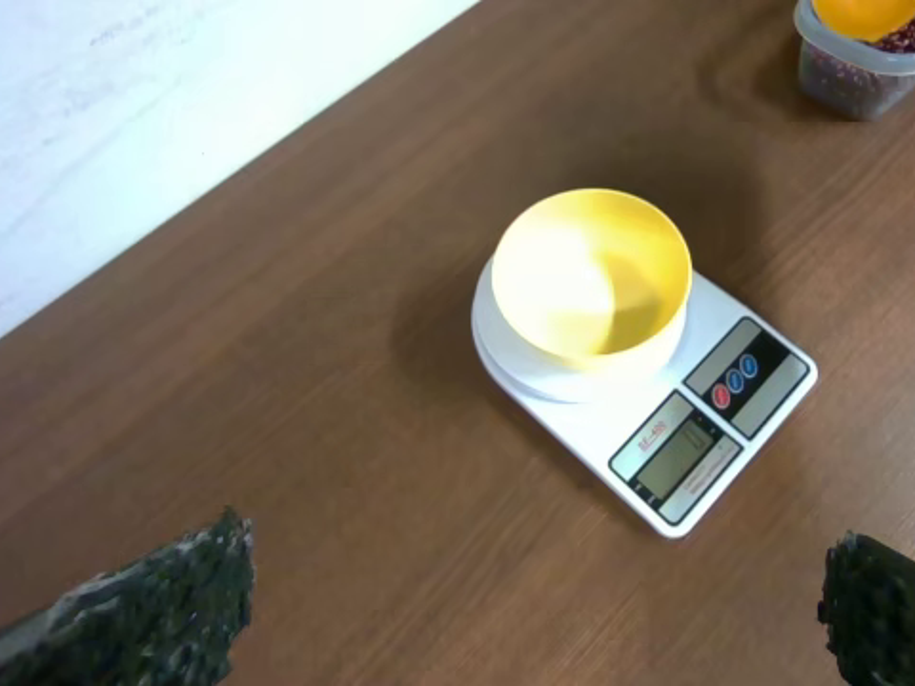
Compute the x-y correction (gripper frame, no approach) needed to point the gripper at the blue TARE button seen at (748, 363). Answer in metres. 0.131 metres to the right, 0.118 metres down
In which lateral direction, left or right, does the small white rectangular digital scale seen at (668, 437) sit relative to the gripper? right
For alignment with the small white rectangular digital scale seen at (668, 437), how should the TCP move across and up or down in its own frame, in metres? 0.075 metres to the right, 0.151 metres down
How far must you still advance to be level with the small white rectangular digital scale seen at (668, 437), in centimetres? roughly 25.2 centimetres
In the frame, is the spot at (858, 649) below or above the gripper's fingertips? below
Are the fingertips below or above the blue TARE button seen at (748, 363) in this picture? below
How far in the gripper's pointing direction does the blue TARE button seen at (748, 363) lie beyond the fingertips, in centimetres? roughly 28.9 centimetres
